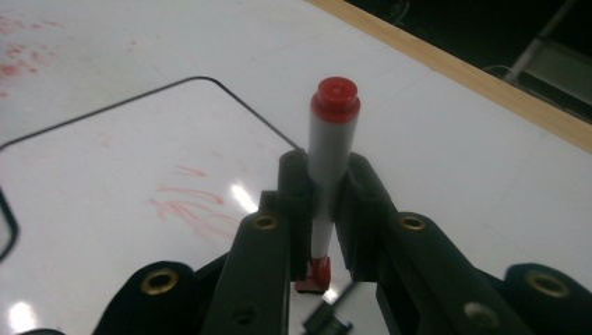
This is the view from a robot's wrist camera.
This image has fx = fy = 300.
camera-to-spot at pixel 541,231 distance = 20.1cm
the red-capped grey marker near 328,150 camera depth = 8.1cm
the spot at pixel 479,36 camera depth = 141.6cm
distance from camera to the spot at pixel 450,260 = 6.1cm
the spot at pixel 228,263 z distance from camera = 6.1cm
